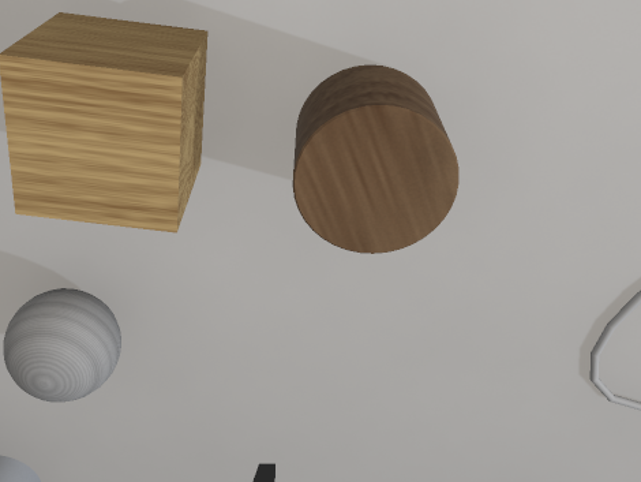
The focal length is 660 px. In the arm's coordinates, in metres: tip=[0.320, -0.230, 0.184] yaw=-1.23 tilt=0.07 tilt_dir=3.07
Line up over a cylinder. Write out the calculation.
Cylinder: pixel (373, 161)
Spot straight below the gripper: (400, 218)
Offset right in the image: about -0.009 m
Offset up in the image: about 0.017 m
Image right, in the arm's axes = (cos(yaw), sin(yaw)) = (cos(-1.23), sin(-1.23)) = (0.334, -0.942)
Image up, in the arm's axes = (-sin(yaw), cos(yaw)) = (0.942, 0.334)
Move = offset right * image right + offset up * image up = -0.009 * (0.334, -0.942) + 0.017 * (0.942, 0.334) = (0.013, 0.014) m
Goal = tip + move = (0.320, -0.230) + (0.013, 0.014) = (0.333, -0.216) m
Distance to move = sqrt(0.013^2 + 0.014^2) = 0.019 m
Lined up before moving (within 0.02 m)? 0.019 < 0.02, so yes
